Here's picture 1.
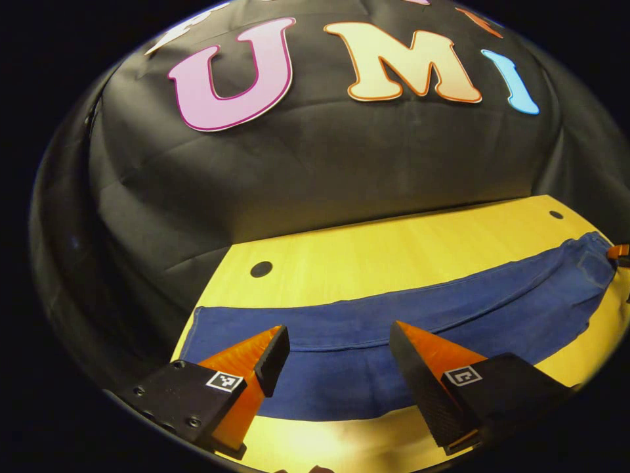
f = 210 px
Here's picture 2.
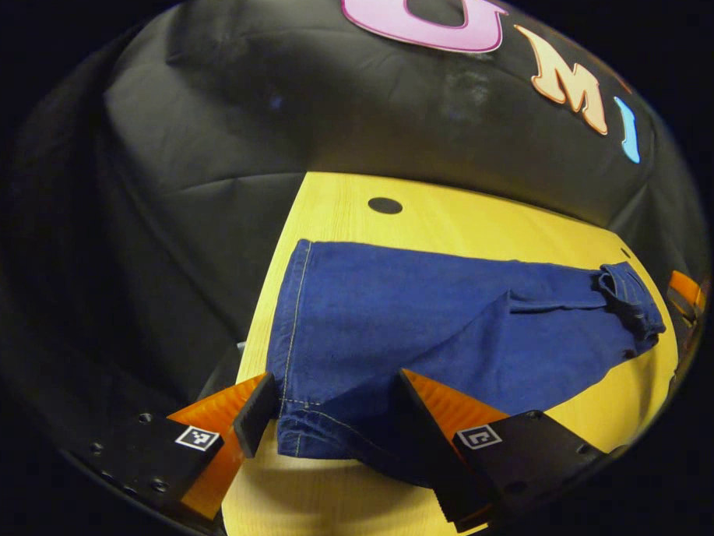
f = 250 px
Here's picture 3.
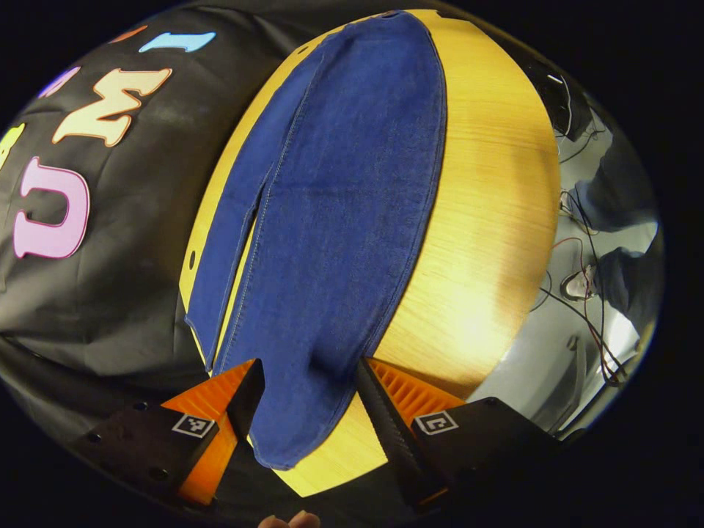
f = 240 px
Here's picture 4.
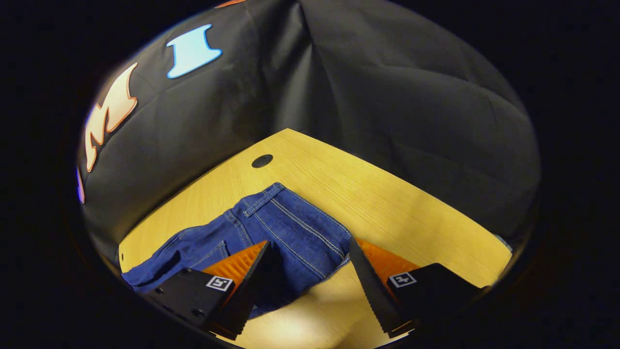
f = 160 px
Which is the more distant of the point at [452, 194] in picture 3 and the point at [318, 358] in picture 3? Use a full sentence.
From the camera's viewpoint, the farther of the point at [452, 194] in picture 3 and the point at [318, 358] in picture 3 is the point at [318, 358] in picture 3.
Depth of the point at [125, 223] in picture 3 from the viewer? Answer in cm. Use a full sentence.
The camera's distance to the point at [125, 223] in picture 3 comes out to 39.0 cm.
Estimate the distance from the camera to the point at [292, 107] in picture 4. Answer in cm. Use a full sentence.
Relative to the camera, the point at [292, 107] in picture 4 sits at a depth of 47.0 cm.
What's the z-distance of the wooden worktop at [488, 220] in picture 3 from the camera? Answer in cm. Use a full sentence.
In camera coordinates, the wooden worktop at [488, 220] in picture 3 has a depth of 10.6 cm.
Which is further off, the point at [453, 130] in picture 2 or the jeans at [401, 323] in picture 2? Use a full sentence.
Of the pair the point at [453, 130] in picture 2 and the jeans at [401, 323] in picture 2, the one farther out is the point at [453, 130] in picture 2.
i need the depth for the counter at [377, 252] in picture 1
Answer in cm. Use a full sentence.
In camera coordinates, the counter at [377, 252] in picture 1 has a depth of 40.3 cm.
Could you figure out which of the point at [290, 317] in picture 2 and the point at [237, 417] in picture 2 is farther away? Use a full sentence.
Comparing how far the point at [290, 317] in picture 2 and the point at [237, 417] in picture 2 are from the camera, the farther is the point at [290, 317] in picture 2.
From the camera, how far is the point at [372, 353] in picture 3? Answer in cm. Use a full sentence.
The camera is separated from the point at [372, 353] in picture 3 by 13.7 cm.
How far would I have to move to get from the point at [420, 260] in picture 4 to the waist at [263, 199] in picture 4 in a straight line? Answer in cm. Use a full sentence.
The point at [420, 260] in picture 4 and the waist at [263, 199] in picture 4 sit about 21.1 cm from each other.
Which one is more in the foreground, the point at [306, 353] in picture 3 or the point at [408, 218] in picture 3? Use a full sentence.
Weighing the point at [306, 353] in picture 3 against the point at [408, 218] in picture 3 for camera distance, the nearer is the point at [408, 218] in picture 3.
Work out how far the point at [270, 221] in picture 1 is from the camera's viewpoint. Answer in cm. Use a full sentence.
Measured from the camera, the point at [270, 221] in picture 1 is 52.0 cm away.
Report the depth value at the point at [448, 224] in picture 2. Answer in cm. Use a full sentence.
The estimated depth of the point at [448, 224] in picture 2 from the camera is 36.9 cm.
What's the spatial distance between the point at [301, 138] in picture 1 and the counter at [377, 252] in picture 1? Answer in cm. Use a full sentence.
Measured in 3D, the distance from the point at [301, 138] in picture 1 to the counter at [377, 252] in picture 1 is 29.9 cm.
